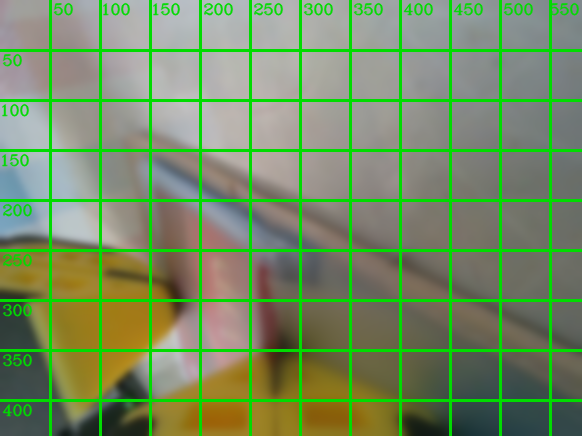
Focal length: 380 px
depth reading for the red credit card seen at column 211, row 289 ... 0.107m
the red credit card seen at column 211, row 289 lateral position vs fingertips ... left 0.018m
